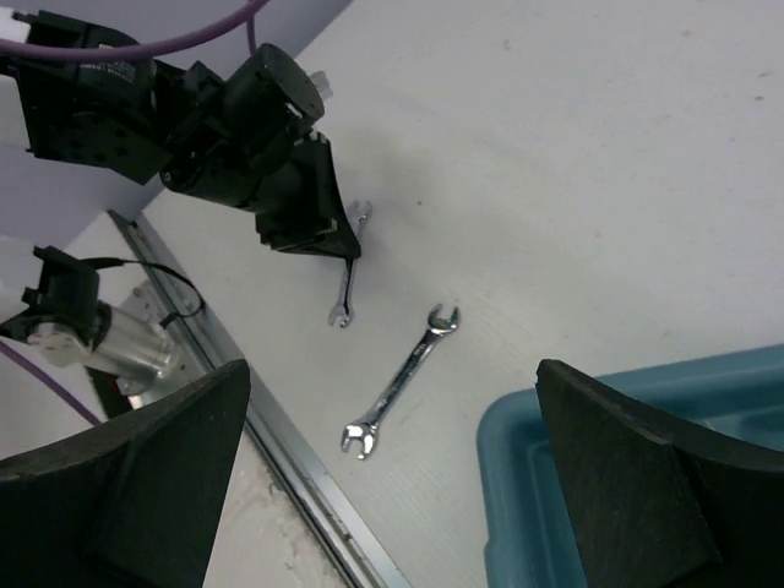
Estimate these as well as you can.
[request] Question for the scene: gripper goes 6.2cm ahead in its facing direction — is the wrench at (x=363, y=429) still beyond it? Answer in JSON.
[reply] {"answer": true}
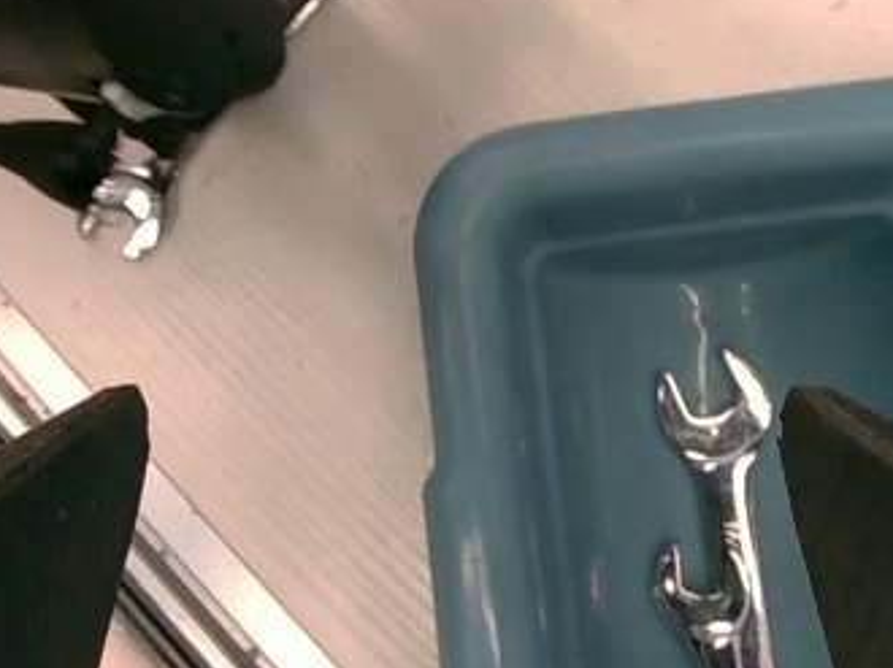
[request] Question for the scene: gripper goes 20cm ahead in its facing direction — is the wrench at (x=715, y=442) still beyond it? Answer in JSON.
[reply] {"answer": false}
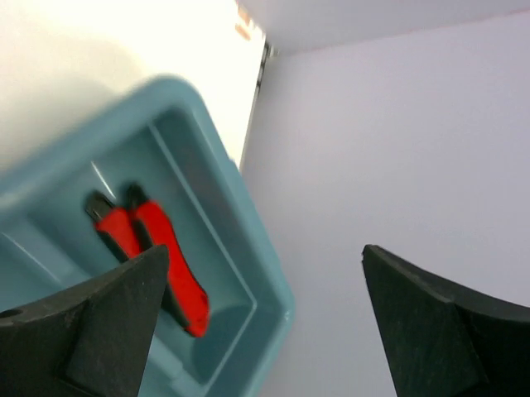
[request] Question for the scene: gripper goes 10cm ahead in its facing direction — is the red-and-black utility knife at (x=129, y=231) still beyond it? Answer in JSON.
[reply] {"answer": false}
